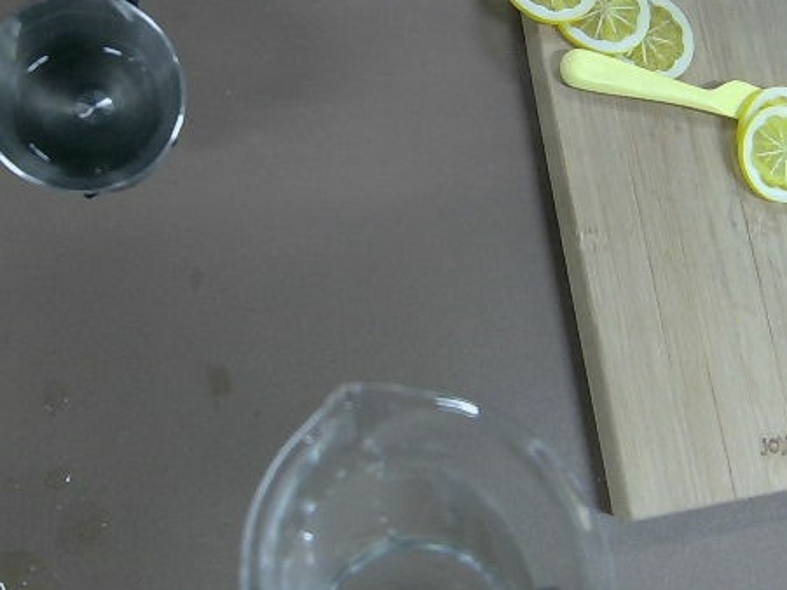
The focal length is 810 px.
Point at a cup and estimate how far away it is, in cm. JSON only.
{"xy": [407, 500], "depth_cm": 35.6}
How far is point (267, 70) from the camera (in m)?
0.44
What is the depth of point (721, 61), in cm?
48.4
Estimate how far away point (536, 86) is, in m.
0.46
